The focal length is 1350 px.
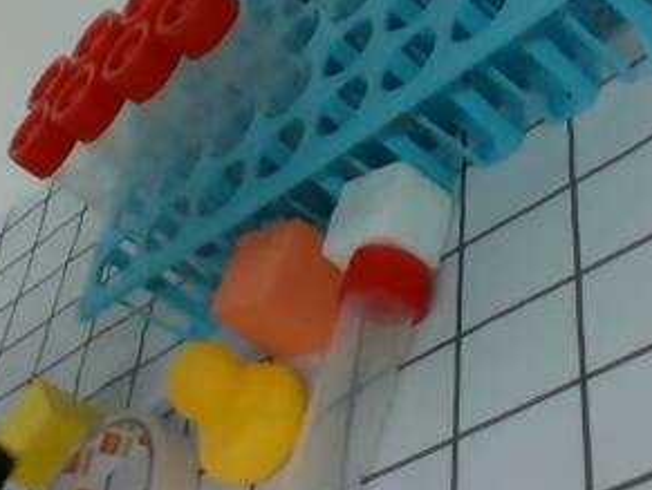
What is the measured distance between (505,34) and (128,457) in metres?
0.246

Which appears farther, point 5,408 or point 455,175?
point 5,408

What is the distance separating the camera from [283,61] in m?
0.509

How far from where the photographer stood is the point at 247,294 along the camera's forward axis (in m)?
0.489

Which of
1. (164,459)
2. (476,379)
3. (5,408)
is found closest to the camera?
(476,379)

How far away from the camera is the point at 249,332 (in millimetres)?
499

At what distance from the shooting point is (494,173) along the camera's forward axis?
1.589 ft

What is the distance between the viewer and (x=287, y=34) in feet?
1.706

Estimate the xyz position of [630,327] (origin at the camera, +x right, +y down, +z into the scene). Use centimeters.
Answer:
(8.9, 2.4, 39.8)

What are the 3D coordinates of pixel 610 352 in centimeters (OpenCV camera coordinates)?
(8.3, 3.1, 39.8)

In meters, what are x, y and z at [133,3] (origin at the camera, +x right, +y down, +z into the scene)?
(-0.079, -0.100, 0.553)

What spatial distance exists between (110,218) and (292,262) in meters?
0.116

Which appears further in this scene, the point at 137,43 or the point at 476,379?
the point at 137,43

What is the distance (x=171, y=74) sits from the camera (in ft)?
1.711

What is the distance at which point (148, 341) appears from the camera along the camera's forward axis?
2.068 ft

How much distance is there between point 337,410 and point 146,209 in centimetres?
13.2

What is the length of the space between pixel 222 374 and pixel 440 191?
10.2 centimetres

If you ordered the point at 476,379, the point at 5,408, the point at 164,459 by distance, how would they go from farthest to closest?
the point at 5,408 > the point at 164,459 > the point at 476,379

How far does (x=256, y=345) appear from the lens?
20.21 inches

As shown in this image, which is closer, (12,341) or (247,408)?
(247,408)

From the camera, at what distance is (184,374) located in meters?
0.486

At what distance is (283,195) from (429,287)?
6.5 centimetres
